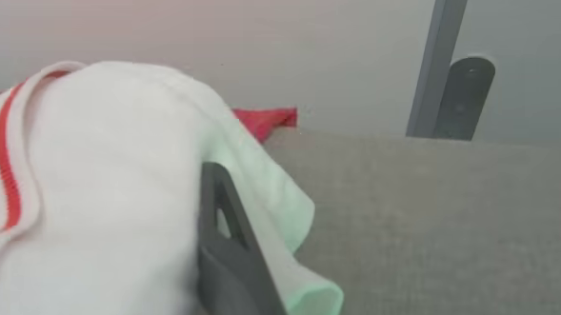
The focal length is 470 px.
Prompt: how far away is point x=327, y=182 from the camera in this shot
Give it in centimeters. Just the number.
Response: 29.9

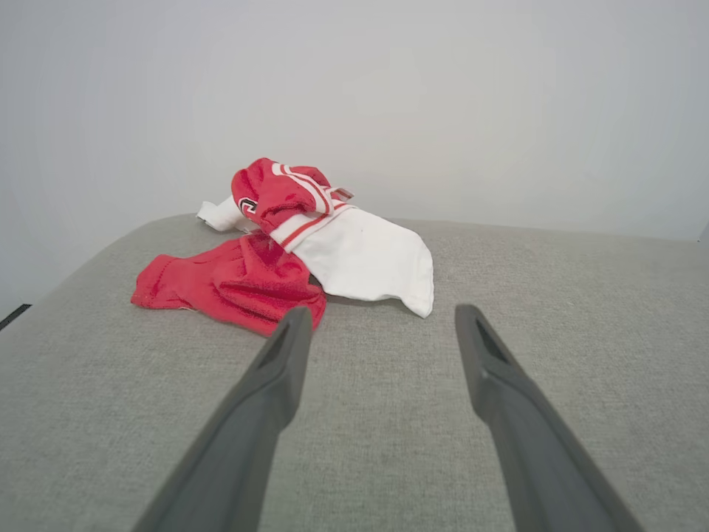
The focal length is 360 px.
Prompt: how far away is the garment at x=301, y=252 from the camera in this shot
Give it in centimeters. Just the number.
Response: 26.3

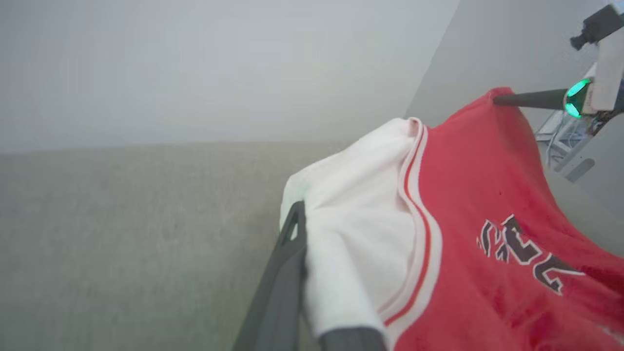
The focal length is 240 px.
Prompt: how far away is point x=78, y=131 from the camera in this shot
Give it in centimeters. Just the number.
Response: 37.5

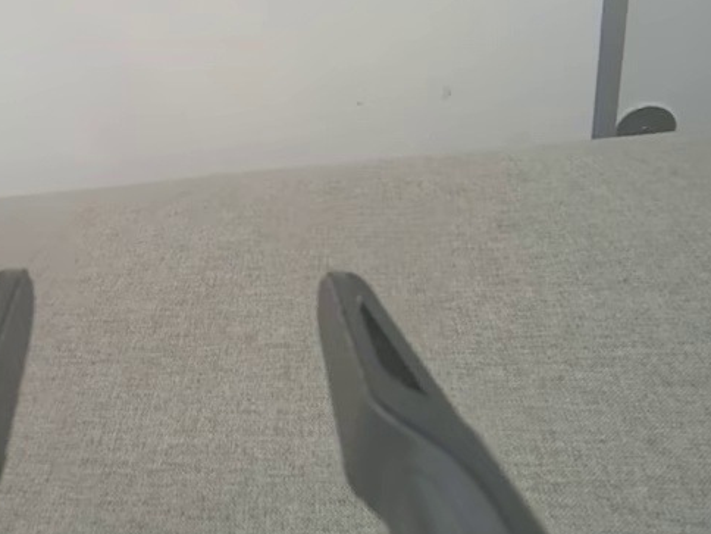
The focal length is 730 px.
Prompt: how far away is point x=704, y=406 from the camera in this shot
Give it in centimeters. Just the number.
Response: 23.6

